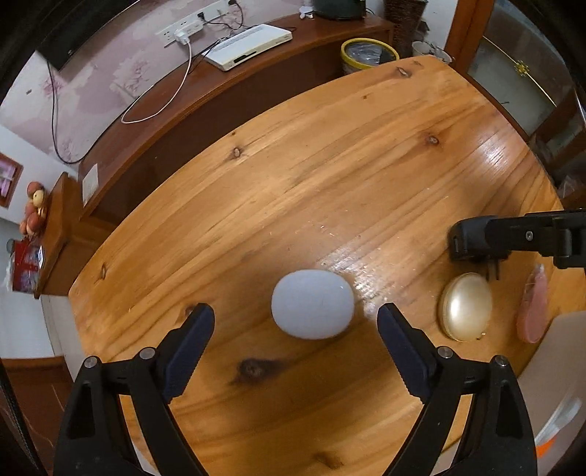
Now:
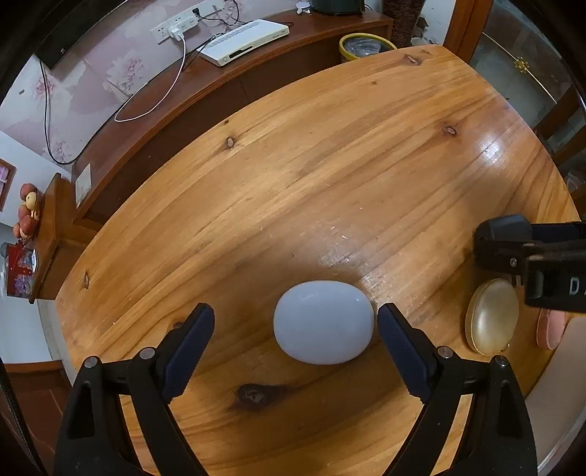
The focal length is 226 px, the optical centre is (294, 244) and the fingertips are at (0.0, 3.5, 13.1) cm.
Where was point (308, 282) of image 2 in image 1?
[300, 271]
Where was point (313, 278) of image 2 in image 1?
[304, 268]
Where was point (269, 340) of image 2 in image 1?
[267, 320]
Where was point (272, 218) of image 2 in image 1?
[272, 218]
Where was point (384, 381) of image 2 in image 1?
[367, 359]
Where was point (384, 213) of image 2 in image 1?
[366, 215]
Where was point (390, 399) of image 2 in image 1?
[374, 377]
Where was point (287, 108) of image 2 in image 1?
[288, 122]
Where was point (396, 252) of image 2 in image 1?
[376, 248]
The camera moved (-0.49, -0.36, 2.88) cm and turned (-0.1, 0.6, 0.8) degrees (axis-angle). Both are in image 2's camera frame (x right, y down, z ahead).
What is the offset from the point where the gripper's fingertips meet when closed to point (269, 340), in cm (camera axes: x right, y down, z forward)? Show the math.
Same point in image 1: (267, 320)
Lens distortion: too large to triangulate
Depth ~ 12.9 cm
Right of the camera ~ -1.5 cm
Down from the camera ~ 5.9 cm
From the fingertips = (right, down, depth) - fingertips = (-1.5, 5.9, 12.9) - (0.0, 3.5, 13.1) = (-1.5, 2.4, -0.2) cm
Between the fingers? no
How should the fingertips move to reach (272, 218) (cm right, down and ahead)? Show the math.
Same point in image 1: (272, 218)
Lens distortion: small
Without the rotation = (272, 218) rotated by (0.1, -0.6, -0.8) degrees = (269, 218)
Disparity in x = 269 - 272 = -3 px, too small to triangulate
Depth ~ 14.4 cm
Right of the camera = (x - centre x) * depth / focal length = (272 - 294) * 14.4 / 226 = -1.4 cm
Down from the camera = (y - centre y) * depth / focal length = (218 - 244) * 14.4 / 226 = -1.7 cm
From the fingertips = (right, down, depth) - fingertips = (-1.4, -1.7, 14.4) - (0.0, 3.5, 13.1) = (-1.4, -5.2, 1.3) cm
Between the fingers? no
